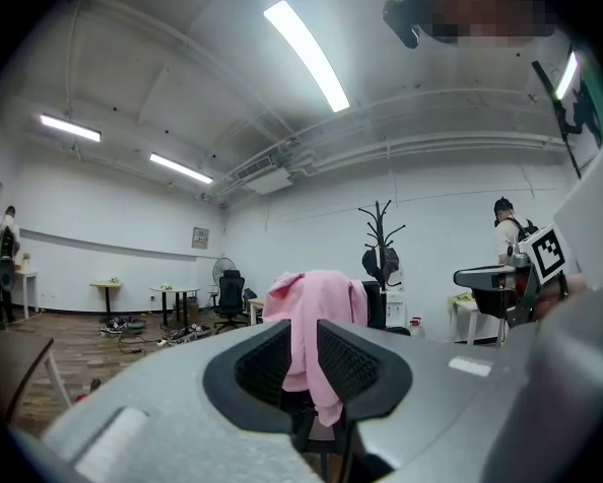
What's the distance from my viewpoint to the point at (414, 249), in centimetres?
190.1 cm

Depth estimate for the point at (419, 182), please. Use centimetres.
197.0 cm

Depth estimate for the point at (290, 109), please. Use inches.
81.1 in

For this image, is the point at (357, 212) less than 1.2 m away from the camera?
no

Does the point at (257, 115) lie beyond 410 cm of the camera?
no

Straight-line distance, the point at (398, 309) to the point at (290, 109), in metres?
3.392 m

